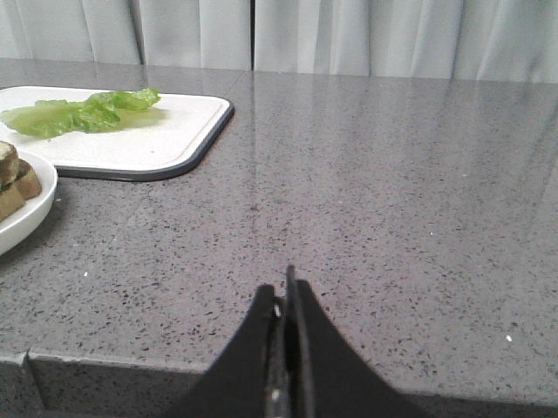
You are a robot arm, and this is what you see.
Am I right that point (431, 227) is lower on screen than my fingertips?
No.
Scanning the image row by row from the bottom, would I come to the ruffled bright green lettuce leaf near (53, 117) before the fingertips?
No.
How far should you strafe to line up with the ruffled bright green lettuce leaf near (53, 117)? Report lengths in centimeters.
Looks like 22.5 cm to the left.
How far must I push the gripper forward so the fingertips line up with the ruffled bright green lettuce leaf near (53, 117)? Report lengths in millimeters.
Close to 328 mm.
